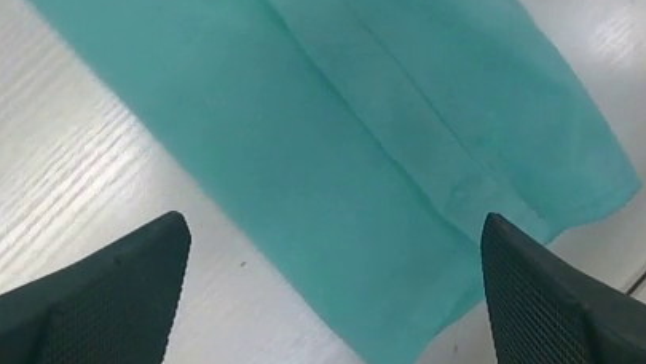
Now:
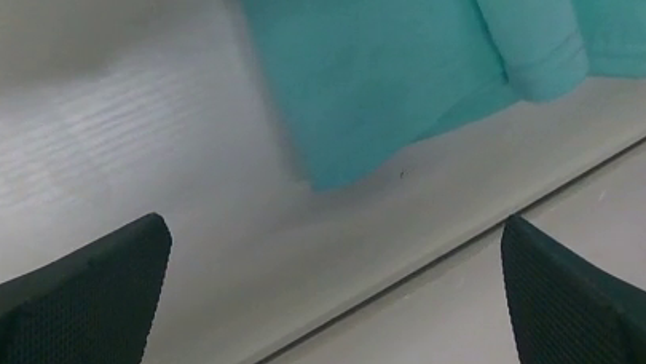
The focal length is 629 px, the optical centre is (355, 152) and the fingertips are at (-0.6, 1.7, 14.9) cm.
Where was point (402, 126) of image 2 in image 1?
[430, 319]
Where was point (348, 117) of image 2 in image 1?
[389, 325]
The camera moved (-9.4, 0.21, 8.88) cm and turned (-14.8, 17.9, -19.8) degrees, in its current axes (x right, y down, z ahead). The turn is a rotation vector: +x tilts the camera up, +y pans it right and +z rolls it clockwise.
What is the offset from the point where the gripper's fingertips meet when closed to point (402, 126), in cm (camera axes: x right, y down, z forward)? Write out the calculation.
Match in image 1: (430, 319)
Lens distortion: small
Without the rotation = (430, 319) rotated by (14.8, -17.9, 19.8) degrees = (202, 138)
Disparity in x = 202 − 402 = -200 px
Pixels from centre = 202 − 355 = -153 px
Depth = (focal length × move right − pixels from centre × move ahead) / disparity = (629 × (-9.4) − (-153) × 8.88) / (-200) = (-5912.6 − (-1358.64)) / (-200) = -4553.96 / (-200) = 22.8 cm
Right of the camera = (x − centre x) × depth / focal length = (402 − 355) × 22.8 / 629 = 1.7 cm
Down from the camera = (y − centre y) × depth / focal length = (126 − 152) × 22.8 / 629 = -0.9 cm
From the fingertips = (right, down, depth) − fingertips = (1.7, -0.9, 22.8) − (-0.6, 1.7, 14.9) = (2.3, -2.6, 7.9) cm
Between the fingers? no
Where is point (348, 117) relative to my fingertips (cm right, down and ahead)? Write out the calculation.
Match in image 1: (389, 325)
Lens distortion: small
Without the rotation = (389, 325) rotated by (14.8, -17.9, 19.8) degrees = (160, 131)
Disparity in x = 160 − 348 = -188 px
Pixels from centre = 160 − 355 = -195 px
Depth = (focal length × move right − pixels from centre × move ahead) / disparity = (629 × (-9.4) − (-195) × 8.88) / (-188) = (-5912.6 − (-1731.6)) / (-188) = -4181 / (-188) = 22.2 cm
Right of the camera = (x − centre x) × depth / focal length = (348 − 355) × 22.2 / 629 = -0.2 cm
Down from the camera = (y − centre y) × depth / focal length = (117 − 152) × 22.2 / 629 = -1.2 cm
From the fingertips = (right, down, depth) − fingertips = (-0.2, -1.2, 22.2) − (-0.6, 1.7, 14.9) = (0.4, -2.9, 7.3) cm
Between the fingers? no
